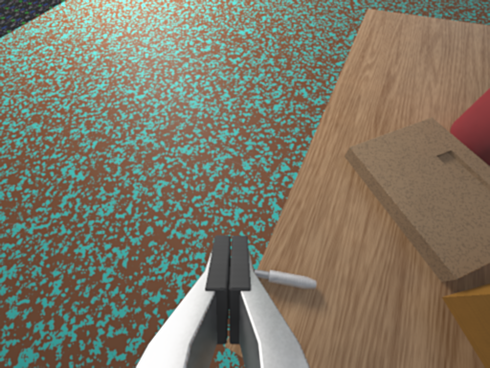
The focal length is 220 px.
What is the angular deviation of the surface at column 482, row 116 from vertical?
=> about 0 degrees
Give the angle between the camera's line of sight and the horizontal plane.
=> about 60 degrees
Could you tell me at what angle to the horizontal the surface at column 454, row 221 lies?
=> about 0 degrees
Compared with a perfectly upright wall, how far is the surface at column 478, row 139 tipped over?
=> about 0 degrees
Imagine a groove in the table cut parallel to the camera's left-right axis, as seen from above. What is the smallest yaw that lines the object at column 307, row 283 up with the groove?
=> about 10 degrees
